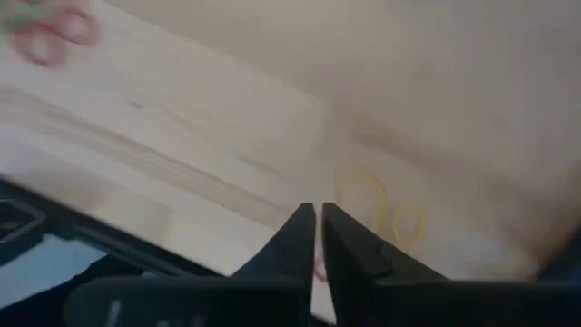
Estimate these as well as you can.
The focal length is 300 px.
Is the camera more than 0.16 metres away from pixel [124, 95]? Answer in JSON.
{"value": true}
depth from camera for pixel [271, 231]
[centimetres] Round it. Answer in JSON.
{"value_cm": 26}
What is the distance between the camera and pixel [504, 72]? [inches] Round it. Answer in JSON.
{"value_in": 8}
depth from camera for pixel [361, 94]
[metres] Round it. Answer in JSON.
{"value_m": 0.21}
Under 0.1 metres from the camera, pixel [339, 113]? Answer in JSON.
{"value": false}
